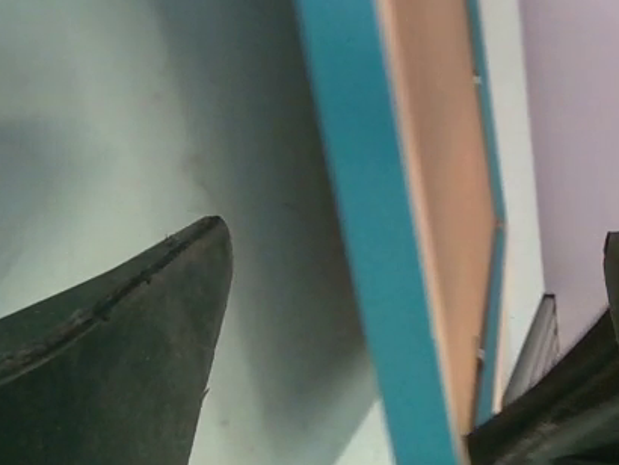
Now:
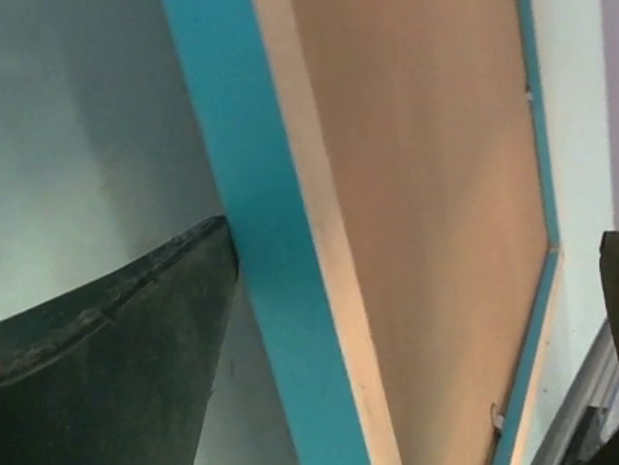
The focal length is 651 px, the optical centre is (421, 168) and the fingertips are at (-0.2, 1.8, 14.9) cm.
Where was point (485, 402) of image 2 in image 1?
[464, 339]
